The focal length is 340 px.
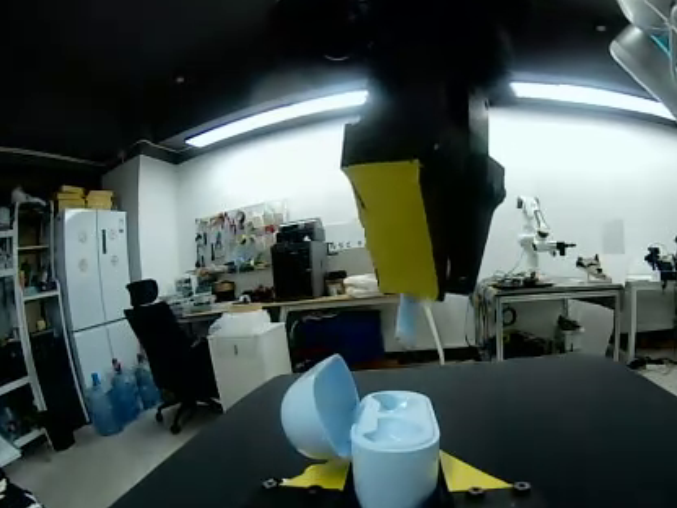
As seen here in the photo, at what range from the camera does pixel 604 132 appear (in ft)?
8.110

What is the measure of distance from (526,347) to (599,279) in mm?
804

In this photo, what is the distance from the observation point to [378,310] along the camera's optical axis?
2.968m

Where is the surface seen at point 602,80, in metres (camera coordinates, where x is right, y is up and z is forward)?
(2.180, 1.743, 2.122)

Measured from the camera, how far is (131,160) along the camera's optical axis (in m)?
3.325

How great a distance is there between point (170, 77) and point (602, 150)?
4.422 metres

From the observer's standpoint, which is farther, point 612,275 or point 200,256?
point 200,256

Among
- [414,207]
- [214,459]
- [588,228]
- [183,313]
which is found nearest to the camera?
[414,207]

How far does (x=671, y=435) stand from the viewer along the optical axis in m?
0.199

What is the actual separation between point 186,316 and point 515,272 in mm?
2932

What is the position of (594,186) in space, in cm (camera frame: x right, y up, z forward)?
(225.9, 75.4, 247.3)

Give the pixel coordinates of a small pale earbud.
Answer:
[406,319]

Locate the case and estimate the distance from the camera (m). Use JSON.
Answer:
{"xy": [394, 461], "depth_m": 0.077}

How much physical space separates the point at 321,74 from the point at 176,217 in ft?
7.490

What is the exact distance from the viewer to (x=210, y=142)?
3380mm

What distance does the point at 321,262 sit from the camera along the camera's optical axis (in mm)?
2895

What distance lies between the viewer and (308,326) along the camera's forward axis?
9.139 feet

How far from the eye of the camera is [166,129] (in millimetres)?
3363

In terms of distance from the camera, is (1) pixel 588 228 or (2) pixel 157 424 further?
(1) pixel 588 228
